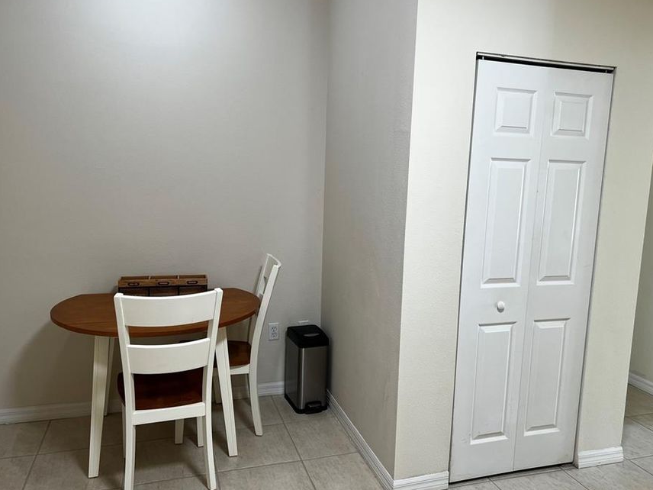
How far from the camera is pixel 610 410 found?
2.74 m

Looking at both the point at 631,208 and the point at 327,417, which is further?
the point at 327,417

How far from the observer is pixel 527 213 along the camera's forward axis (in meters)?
2.45

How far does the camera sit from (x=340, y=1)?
3111mm

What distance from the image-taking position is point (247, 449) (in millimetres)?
2853

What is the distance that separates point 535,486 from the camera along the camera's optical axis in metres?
2.54

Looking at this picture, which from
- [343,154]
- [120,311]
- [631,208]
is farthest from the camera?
[343,154]

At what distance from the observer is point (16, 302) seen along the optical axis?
3.04m

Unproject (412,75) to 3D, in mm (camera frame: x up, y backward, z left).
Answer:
(692, -2228, -350)

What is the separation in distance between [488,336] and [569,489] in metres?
0.82

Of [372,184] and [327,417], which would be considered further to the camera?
[327,417]

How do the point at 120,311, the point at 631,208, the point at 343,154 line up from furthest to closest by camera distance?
the point at 343,154, the point at 631,208, the point at 120,311

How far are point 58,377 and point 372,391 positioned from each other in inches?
72.0

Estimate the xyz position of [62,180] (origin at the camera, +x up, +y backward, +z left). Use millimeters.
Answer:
(352, -3029, 1448)

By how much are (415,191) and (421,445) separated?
1155mm

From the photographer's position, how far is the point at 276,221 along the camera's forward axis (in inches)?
134

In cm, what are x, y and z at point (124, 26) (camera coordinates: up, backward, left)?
(119, -301, 109)

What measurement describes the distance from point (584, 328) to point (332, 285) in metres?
1.41

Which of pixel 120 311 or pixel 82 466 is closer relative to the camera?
pixel 120 311

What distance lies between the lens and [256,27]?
3.21 metres

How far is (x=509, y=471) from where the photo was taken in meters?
2.62

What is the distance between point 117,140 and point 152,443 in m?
1.66

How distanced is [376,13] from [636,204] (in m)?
1.55
